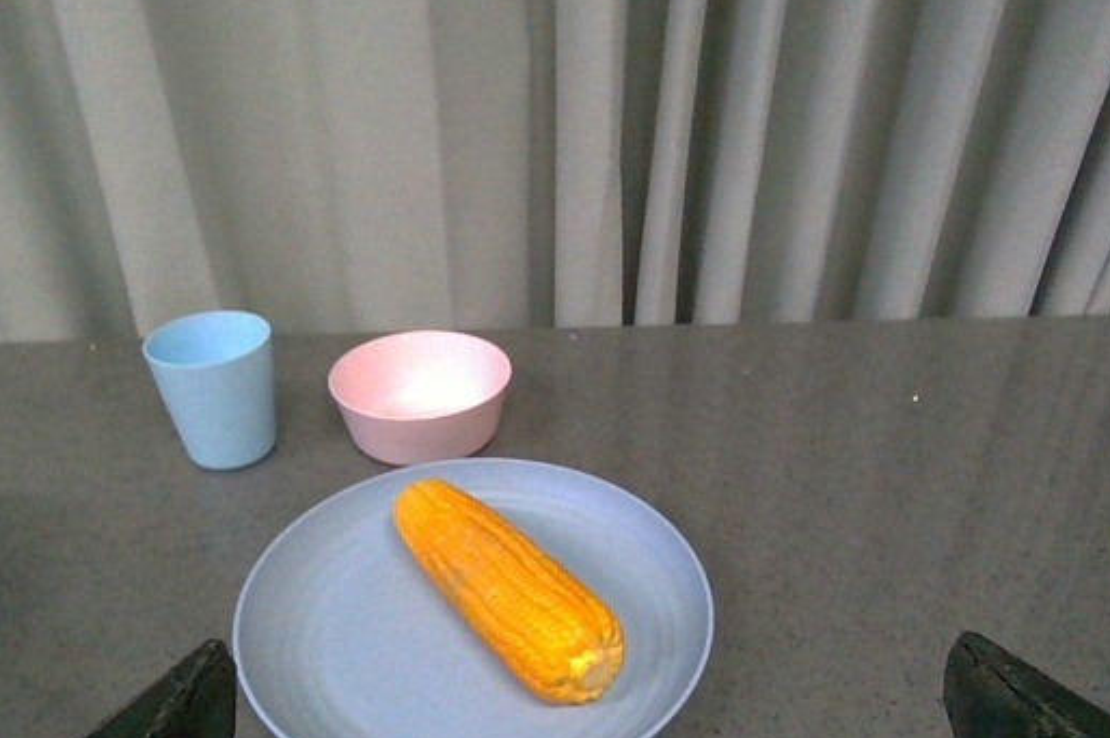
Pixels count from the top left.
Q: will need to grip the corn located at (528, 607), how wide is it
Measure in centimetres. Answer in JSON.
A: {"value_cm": 4.7}
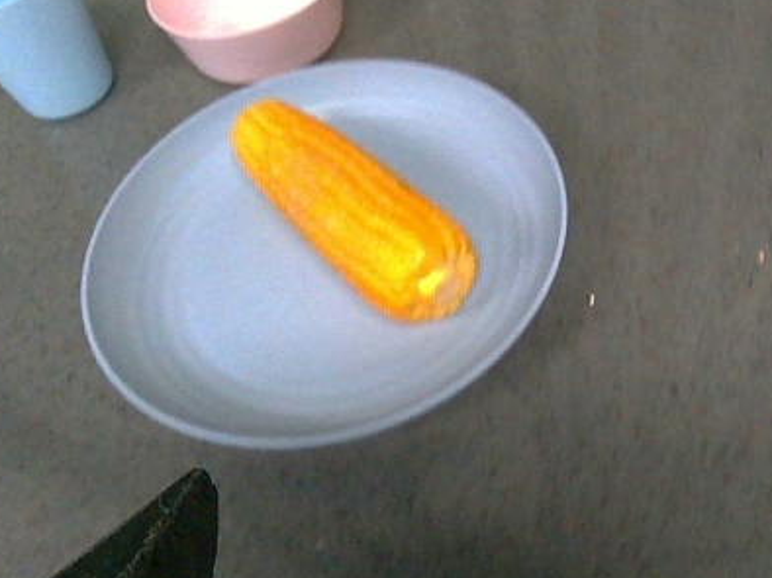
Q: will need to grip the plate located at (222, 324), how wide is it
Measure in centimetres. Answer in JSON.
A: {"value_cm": 21.9}
